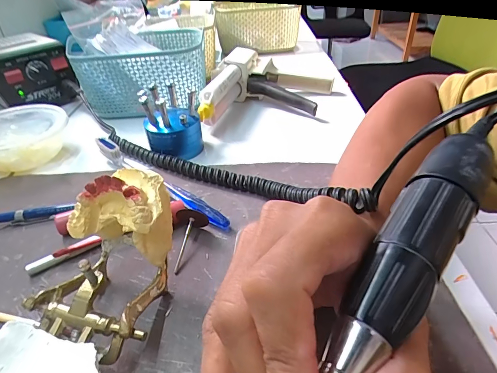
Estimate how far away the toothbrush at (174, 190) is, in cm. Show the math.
Edge pixels: (95, 141), (230, 229)
True span across the view ≈ 14.7 cm
Span in pixels = sqrt((230 - 95)^2 + (229 - 141)^2) = 161 px
Focal length ≈ 340 px
Depth = focal length * true span / span in pixels = 340 * 14.7 / 161 = 31.0 cm
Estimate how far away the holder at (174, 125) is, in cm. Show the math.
Edge pixels: (170, 81), (170, 155)
True span across the view ≈ 7.8 cm
Span in pixels = 155 - 81 = 74 px
Depth = focal length * true span / span in pixels = 340 * 7.8 / 74 = 35.8 cm
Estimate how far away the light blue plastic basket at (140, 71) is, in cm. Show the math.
Edge pixels: (70, 65), (205, 56)
True span across the view ≈ 18.6 cm
Span in pixels = sqrt((205 - 70)^2 + (65 - 56)^2) = 135 px
Depth = focal length * true span / span in pixels = 340 * 18.6 / 135 = 46.8 cm
